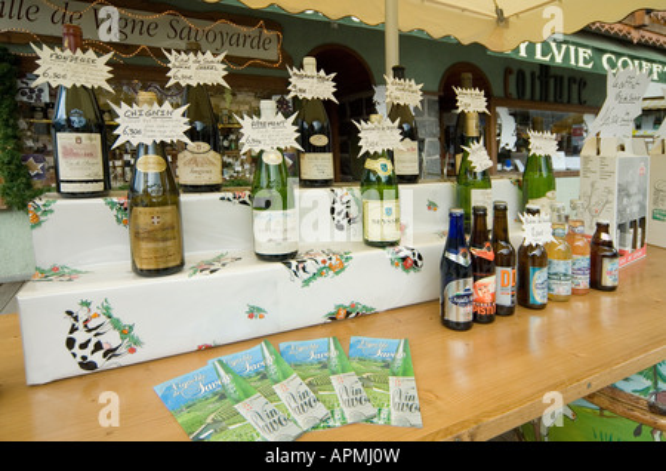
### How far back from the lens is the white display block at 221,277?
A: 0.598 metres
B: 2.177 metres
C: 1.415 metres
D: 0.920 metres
D

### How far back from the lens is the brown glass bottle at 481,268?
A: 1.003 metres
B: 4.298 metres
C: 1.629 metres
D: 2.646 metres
A

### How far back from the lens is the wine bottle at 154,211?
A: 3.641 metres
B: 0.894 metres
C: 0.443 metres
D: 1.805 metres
B

